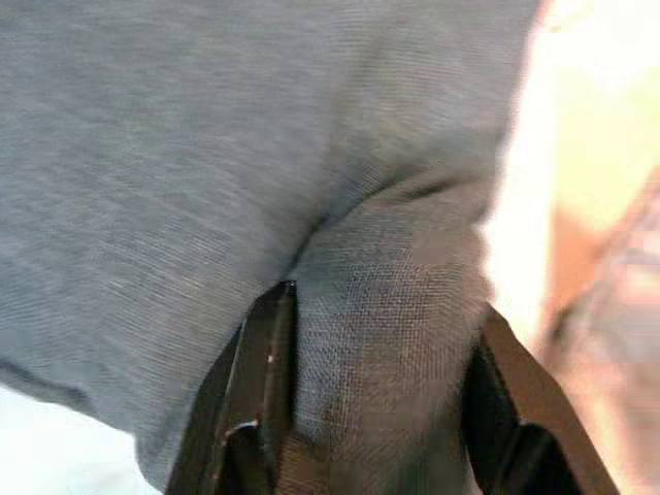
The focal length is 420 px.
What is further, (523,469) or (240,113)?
(240,113)

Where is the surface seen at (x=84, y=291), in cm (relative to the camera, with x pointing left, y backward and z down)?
(5.0, -8.5, 1.0)

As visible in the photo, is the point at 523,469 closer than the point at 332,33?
Yes

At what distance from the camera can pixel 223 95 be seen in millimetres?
90

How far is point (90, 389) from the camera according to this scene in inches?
3.90

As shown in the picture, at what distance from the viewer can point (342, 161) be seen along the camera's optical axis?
0.300ft

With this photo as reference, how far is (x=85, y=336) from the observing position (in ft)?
0.289

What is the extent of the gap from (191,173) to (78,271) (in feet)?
0.100

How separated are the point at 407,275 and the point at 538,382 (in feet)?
0.095

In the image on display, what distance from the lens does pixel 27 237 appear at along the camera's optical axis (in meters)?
0.085

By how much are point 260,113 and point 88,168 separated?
39mm

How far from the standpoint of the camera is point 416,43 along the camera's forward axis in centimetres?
9.7

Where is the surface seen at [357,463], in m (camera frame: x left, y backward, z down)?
(-0.005, -0.076, 0.040)

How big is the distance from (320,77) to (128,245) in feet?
0.176

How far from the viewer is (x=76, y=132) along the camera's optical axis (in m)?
0.094

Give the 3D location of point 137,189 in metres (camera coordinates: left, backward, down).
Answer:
(0.040, -0.087, -0.011)

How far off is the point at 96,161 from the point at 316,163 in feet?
0.157

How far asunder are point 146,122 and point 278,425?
0.068m

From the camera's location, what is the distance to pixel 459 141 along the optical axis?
94 mm

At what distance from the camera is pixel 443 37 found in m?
0.100
